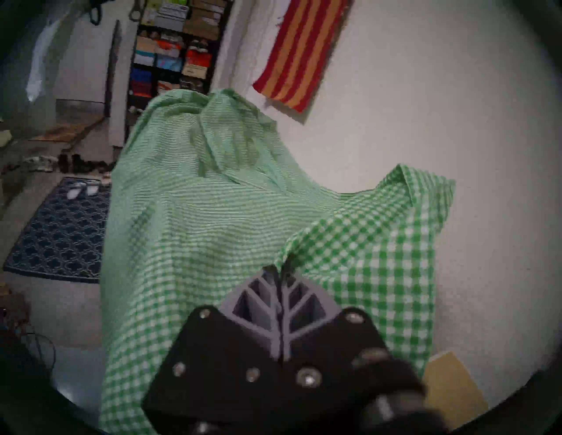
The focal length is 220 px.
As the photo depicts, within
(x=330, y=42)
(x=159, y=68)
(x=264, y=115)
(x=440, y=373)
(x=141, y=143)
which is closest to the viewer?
(x=440, y=373)

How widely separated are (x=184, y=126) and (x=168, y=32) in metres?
1.89

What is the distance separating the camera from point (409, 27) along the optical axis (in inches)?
11.04

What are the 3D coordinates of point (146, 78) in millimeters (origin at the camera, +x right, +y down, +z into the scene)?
(-1161, -1190, 1659)

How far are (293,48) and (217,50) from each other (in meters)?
1.58

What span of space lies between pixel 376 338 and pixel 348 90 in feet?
1.55

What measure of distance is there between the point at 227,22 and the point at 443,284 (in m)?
2.28

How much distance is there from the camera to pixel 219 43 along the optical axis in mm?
1703

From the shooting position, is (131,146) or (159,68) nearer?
(131,146)

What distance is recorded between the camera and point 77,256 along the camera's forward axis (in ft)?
3.69

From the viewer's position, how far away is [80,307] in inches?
35.71

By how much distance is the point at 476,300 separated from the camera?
0.20 meters

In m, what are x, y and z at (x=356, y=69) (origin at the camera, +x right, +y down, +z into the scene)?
(0.159, -0.291, 0.396)

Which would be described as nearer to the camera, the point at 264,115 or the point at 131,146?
the point at 131,146

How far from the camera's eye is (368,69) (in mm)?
371

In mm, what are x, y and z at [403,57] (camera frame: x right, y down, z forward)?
(205, -255, 300)

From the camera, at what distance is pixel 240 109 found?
529 mm

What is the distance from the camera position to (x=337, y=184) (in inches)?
17.00

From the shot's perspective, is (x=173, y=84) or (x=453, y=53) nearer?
(x=453, y=53)

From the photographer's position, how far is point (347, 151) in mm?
411

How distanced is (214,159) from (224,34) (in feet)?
6.17

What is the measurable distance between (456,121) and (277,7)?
94.2 centimetres

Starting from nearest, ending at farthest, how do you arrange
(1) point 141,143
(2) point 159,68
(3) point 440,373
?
(3) point 440,373, (1) point 141,143, (2) point 159,68
